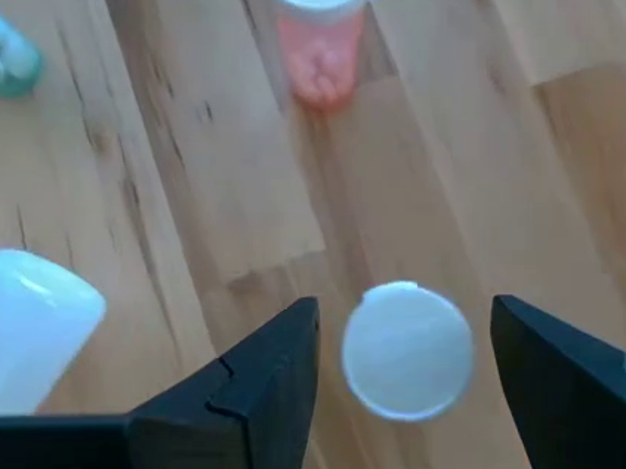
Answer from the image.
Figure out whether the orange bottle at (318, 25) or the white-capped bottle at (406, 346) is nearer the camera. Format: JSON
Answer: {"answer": "white-capped bottle"}
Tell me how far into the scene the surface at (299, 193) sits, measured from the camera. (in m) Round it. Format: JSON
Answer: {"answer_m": 0.16}
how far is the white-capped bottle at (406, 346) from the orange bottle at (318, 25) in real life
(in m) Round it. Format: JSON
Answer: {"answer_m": 0.08}
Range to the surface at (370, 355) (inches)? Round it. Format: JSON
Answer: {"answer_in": 4}
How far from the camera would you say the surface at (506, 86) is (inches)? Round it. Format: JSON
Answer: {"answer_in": 7}
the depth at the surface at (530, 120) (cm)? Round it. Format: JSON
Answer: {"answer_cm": 17}
